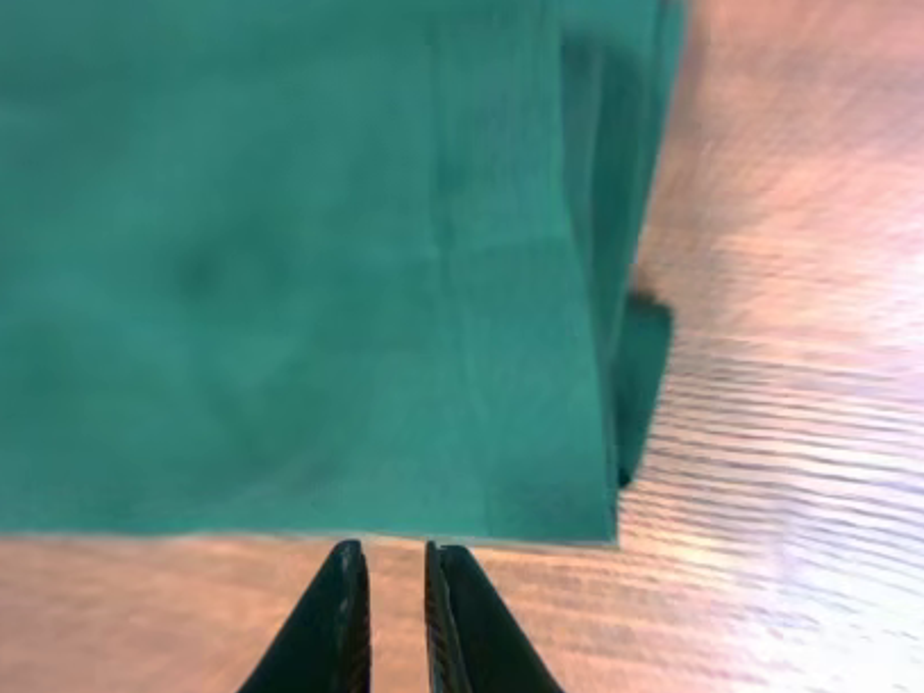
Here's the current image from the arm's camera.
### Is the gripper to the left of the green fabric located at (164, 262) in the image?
Nope

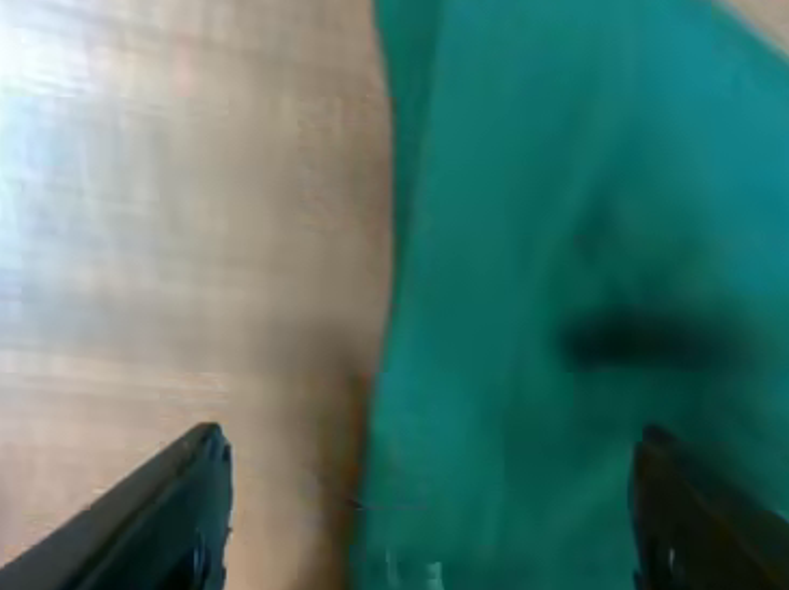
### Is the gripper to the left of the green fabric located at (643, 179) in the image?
Yep

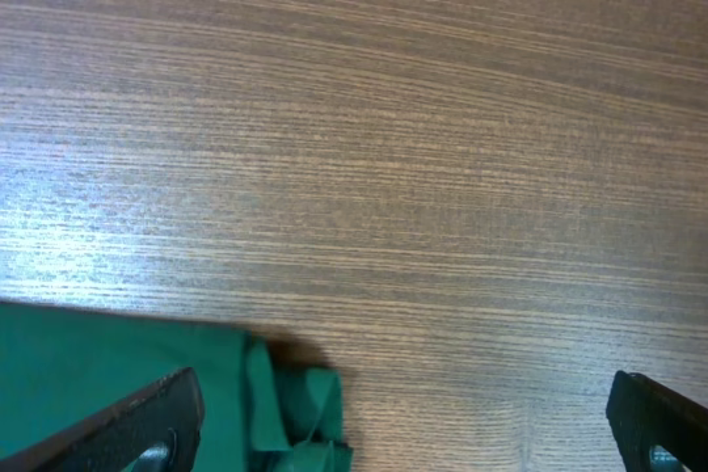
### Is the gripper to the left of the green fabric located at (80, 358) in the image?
Nope

